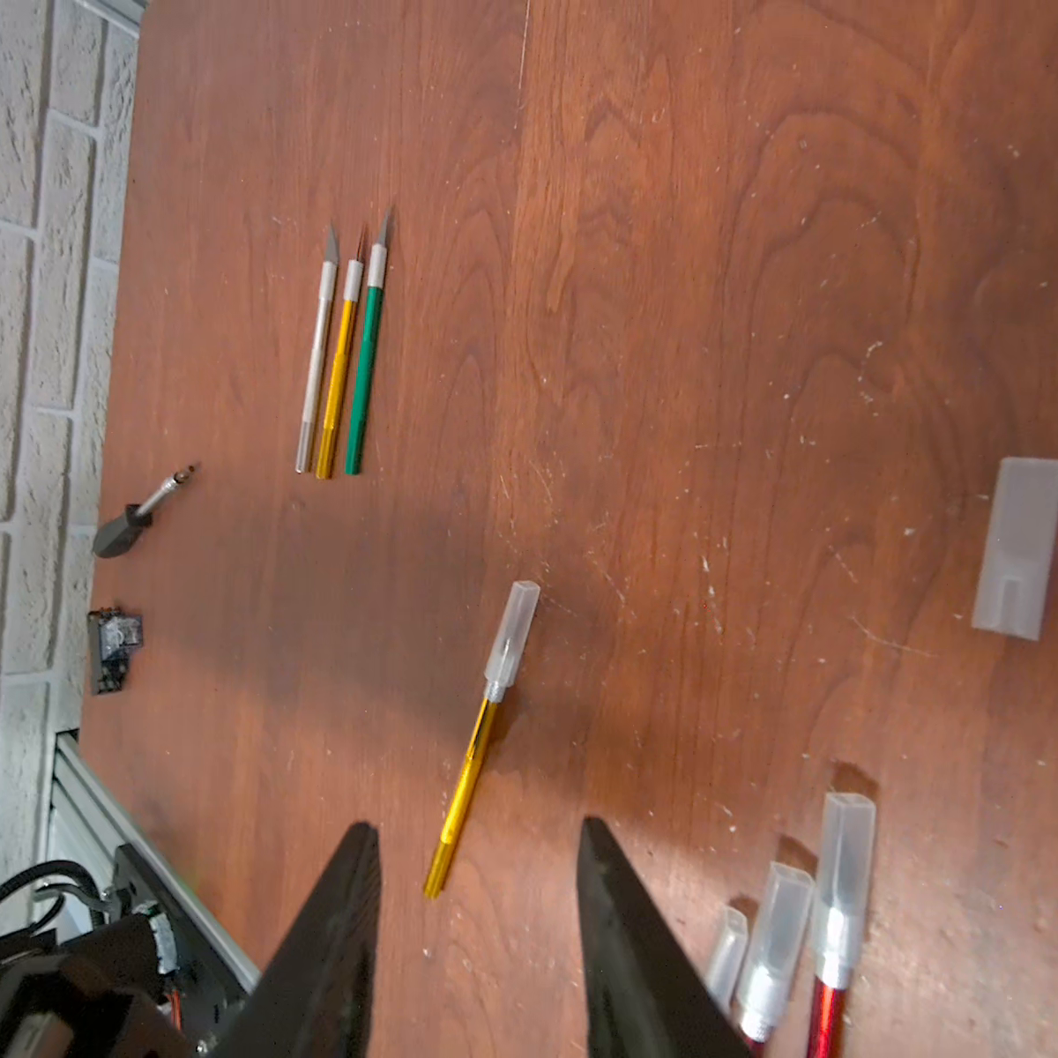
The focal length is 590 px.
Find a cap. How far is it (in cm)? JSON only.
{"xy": [524, 592], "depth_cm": 23.3}
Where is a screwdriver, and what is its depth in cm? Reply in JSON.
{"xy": [124, 526], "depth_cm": 50.2}
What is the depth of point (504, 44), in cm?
26.7
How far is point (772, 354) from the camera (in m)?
0.19
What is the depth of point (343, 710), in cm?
31.7
